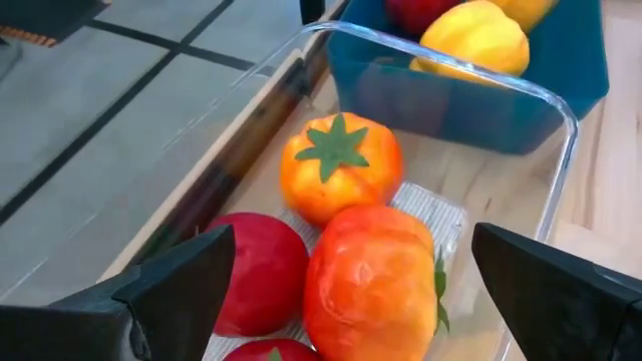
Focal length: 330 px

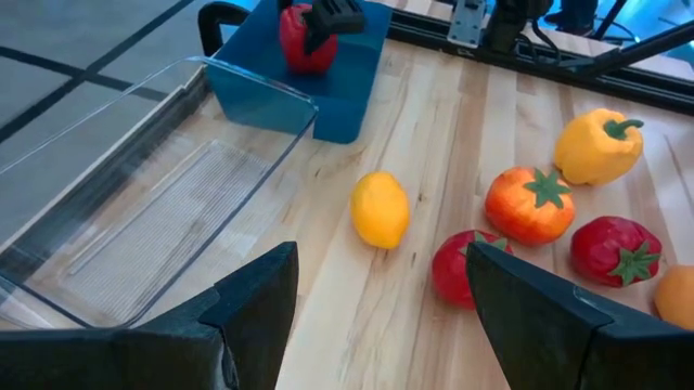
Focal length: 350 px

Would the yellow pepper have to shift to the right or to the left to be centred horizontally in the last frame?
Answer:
Left
